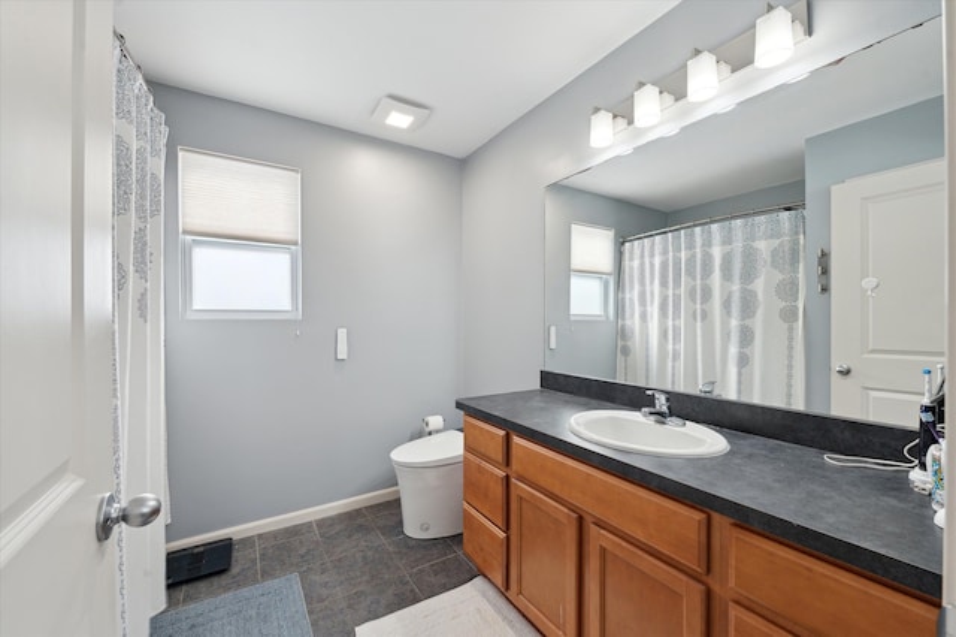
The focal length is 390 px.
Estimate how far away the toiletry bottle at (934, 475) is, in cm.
84.0
